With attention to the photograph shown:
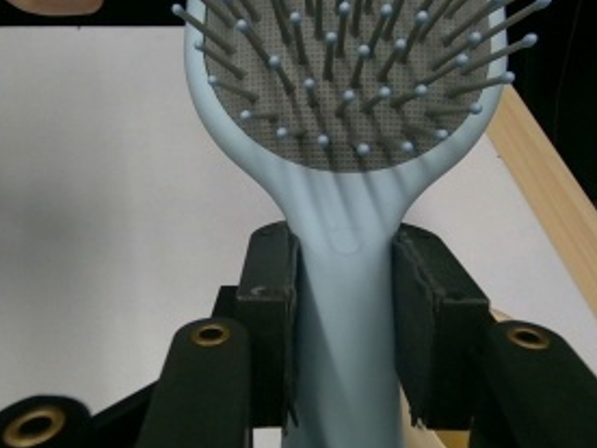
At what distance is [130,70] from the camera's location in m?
0.431

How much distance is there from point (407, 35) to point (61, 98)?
15.18 inches

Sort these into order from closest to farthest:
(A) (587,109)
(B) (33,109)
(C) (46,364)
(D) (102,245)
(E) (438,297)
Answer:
(E) (438,297) < (C) (46,364) < (D) (102,245) < (B) (33,109) < (A) (587,109)

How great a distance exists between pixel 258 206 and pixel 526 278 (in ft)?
0.751

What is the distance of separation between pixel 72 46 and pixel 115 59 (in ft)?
0.136

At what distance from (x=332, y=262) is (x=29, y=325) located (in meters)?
0.280

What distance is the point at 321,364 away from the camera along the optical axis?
8.7cm

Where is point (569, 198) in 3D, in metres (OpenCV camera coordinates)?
(0.275, -0.026, 0.477)

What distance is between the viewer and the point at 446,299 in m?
0.071

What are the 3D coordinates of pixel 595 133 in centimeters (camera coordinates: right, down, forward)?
(81.1, -24.8, 128.3)

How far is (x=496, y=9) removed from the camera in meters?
0.089

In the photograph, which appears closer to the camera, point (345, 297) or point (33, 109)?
point (345, 297)

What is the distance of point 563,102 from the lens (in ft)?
4.421

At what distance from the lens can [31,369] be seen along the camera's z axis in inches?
11.20

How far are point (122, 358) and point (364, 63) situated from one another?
267 mm

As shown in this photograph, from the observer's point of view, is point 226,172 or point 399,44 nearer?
point 399,44

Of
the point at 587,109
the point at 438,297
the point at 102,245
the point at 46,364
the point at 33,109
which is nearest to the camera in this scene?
the point at 438,297

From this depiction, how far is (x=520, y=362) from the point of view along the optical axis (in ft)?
0.202

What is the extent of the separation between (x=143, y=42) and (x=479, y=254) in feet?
1.202

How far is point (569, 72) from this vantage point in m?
1.318

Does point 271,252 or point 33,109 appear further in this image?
point 33,109

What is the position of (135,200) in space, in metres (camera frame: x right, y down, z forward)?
(-0.126, -0.018, 0.360)

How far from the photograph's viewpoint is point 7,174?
1.151 feet
